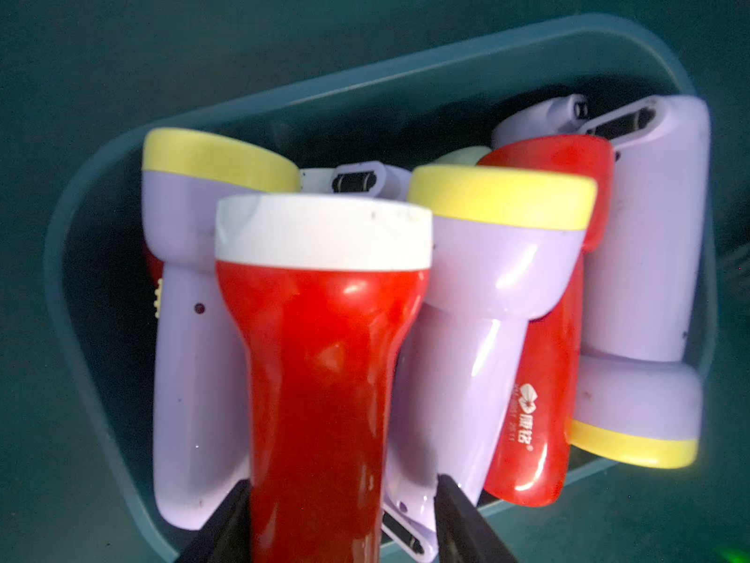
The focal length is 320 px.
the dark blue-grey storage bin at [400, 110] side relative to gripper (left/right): Right
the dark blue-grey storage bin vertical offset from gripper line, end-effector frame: 9.2cm up
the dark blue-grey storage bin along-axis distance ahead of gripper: 7.8cm
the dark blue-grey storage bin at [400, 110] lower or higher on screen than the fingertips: Higher
